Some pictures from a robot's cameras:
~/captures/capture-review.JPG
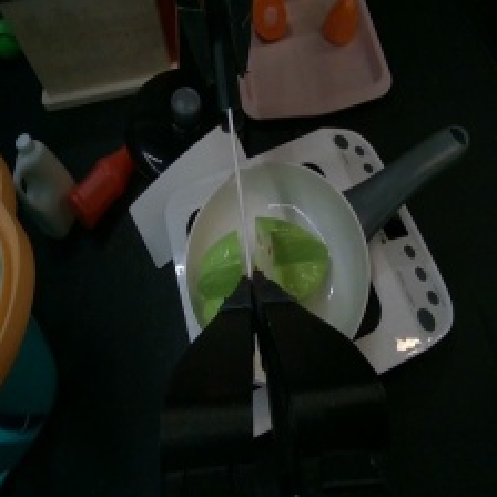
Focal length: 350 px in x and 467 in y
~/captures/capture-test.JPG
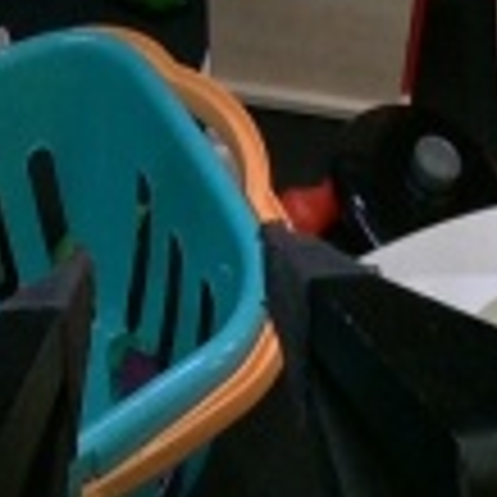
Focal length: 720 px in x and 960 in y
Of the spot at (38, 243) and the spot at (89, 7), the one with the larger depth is the spot at (89, 7).
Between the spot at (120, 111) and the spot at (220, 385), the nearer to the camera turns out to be the spot at (220, 385).
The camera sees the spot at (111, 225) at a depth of 37.2 centimeters.
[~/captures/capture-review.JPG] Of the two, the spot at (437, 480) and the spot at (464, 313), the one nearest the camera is the spot at (437, 480).
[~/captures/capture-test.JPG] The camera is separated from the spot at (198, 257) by 31.0 centimeters.
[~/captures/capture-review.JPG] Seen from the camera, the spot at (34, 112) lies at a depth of 37.6 centimeters.
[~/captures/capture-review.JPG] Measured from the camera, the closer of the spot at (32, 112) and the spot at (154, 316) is the spot at (154, 316).
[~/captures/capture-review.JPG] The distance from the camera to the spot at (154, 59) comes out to 36.0 centimeters.
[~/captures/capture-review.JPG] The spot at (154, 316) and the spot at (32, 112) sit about 24.0 centimeters from each other.
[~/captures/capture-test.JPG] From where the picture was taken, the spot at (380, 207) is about 43.3 centimeters away.
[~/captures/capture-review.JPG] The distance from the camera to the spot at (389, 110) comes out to 34.3 centimeters.
